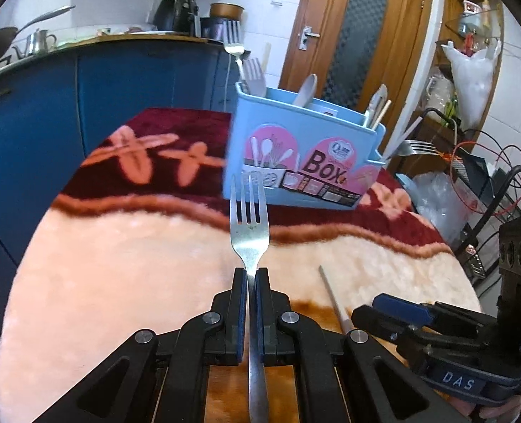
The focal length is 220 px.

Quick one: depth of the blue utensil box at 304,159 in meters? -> 0.212 meters
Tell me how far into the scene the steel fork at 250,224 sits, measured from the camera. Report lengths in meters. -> 0.142 meters
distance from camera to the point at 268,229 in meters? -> 0.141 meters
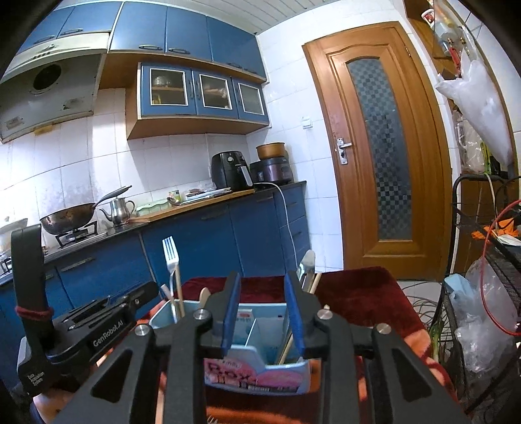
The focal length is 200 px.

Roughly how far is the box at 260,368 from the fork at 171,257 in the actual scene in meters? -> 0.204 meters
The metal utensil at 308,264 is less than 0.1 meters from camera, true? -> no
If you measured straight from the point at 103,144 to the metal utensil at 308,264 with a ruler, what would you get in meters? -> 1.330 meters
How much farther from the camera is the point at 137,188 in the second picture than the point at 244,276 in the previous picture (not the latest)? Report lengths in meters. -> 0.955 meters
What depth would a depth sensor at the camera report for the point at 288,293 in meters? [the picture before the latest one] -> 0.166 meters
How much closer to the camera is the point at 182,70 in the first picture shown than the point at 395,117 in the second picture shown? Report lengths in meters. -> 0.131 meters
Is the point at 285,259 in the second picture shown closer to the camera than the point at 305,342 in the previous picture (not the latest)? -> no
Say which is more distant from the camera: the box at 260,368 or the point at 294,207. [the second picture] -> the point at 294,207
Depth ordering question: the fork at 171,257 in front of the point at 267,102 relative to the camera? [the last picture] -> yes
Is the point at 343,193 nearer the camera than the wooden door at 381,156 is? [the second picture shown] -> no
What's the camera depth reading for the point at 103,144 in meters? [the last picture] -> 0.862 meters
